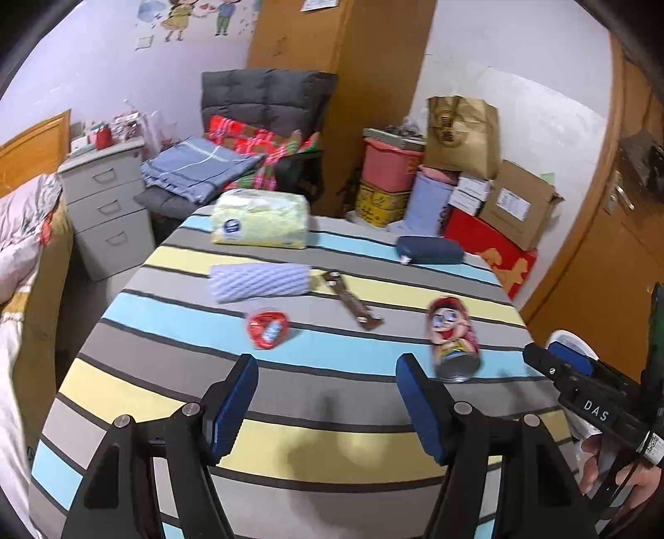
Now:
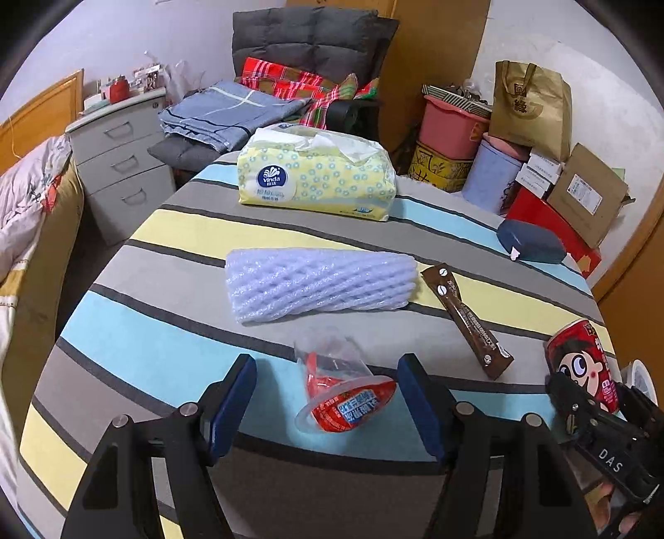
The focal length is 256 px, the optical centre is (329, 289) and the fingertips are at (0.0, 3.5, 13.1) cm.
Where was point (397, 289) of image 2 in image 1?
[297, 282]
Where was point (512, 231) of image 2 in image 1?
[403, 244]
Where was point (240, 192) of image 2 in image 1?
[212, 236]
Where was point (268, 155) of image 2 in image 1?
[229, 213]
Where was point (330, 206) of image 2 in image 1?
[268, 242]
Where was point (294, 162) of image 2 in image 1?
[245, 216]
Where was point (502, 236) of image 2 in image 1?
[398, 249]
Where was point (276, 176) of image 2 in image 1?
[234, 225]
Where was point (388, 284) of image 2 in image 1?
[292, 279]
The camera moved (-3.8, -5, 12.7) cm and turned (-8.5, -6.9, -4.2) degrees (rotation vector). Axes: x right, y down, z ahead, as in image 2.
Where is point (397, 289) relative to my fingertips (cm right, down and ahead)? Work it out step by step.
Match in image 1: (297, 282)
Lens distortion: small
Without the rotation = (297, 282) rotated by (8.5, 6.9, 4.2) degrees = (330, 243)
Parallax in x = 330 - 397 = -67 px
Pixels from centre = 330 - 329 = 1 px
Depth = (focal length * move right - pixels from centre * move ahead) / parallax = (256 * (-3.8) - 1 * 12.7) / (-67) = (-972.8 - 12.7) / (-67) = -985.5 / (-67) = 14.7 cm
Right of the camera = (x - centre x) * depth / focal length = (397 - 329) * 14.7 / 256 = 3.9 cm
Down from the camera = (y - centre y) * depth / focal length = (289 - 289) * 14.7 / 256 = 0.0 cm
Offset = (right, down, depth) - fingertips = (3.9, 0.0, 14.7) - (0.0, 3.5, 13.1) = (3.9, -3.5, 1.6) cm
If I closed now, would that point be between the fingertips? no
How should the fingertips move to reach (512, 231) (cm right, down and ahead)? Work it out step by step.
Match in image 1: (403, 244)
Lens distortion: too large to triangulate
Depth ~ 22.4 cm
Right of the camera ~ 20.3 cm
Down from the camera ~ -6.4 cm
Offset = (right, down, depth) - fingertips = (20.3, -6.4, 22.4) - (0.0, 3.5, 13.1) = (20.3, -9.9, 9.3) cm
If I closed now, would that point be between the fingertips? no
